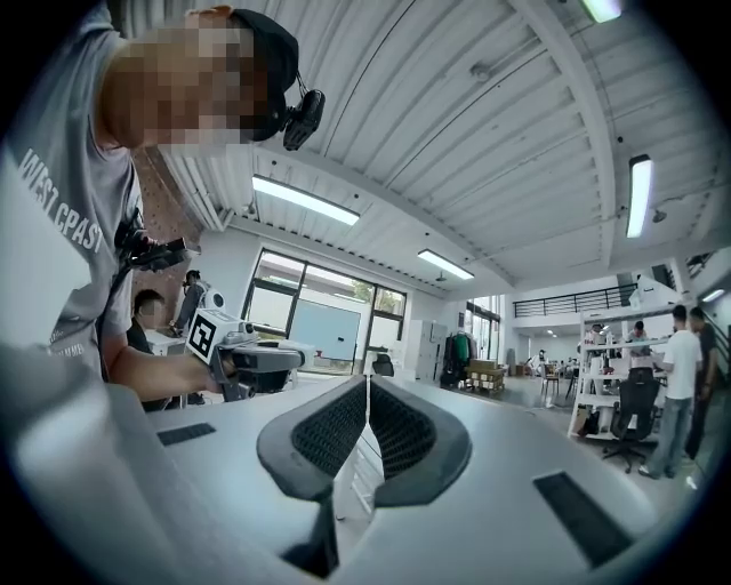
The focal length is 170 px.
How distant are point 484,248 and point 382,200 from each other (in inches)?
75.08

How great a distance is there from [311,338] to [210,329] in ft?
8.916

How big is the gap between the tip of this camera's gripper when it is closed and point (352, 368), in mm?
3787

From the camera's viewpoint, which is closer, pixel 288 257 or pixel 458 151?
pixel 458 151

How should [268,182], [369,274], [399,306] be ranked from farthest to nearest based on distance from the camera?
[399,306], [369,274], [268,182]

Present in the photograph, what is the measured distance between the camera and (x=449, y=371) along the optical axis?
12.446ft

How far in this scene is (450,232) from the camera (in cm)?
217.0

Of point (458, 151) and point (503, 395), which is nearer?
point (458, 151)

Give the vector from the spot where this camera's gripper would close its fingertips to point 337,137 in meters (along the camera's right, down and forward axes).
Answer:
(-0.245, -1.438, 1.138)

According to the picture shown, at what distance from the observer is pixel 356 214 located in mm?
1803

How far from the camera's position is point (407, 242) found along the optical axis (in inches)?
110.08

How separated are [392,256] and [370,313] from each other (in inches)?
55.86

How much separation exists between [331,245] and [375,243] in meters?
0.905

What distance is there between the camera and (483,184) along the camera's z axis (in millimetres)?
1381

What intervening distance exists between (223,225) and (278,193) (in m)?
1.711

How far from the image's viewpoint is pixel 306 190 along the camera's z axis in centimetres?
194.3

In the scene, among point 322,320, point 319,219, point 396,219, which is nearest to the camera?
point 396,219

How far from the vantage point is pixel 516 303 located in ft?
19.158

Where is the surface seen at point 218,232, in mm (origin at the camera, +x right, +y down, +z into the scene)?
(-2708, -1090, 2539)

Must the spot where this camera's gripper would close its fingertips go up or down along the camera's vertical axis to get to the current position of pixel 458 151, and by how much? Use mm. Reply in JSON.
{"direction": "up", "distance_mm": 1266}

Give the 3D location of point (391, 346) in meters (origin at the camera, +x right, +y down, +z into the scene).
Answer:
(0.538, 1.161, 3.514)

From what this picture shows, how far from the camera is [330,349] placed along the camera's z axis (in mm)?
2849

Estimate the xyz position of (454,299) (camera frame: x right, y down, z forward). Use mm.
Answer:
(2448, 234, 4481)

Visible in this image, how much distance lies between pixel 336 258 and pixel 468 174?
8.645ft

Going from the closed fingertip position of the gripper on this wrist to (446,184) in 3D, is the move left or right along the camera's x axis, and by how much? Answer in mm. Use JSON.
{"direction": "right", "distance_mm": 840}

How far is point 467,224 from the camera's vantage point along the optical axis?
2.033 m

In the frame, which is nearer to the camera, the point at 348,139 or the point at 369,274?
the point at 348,139
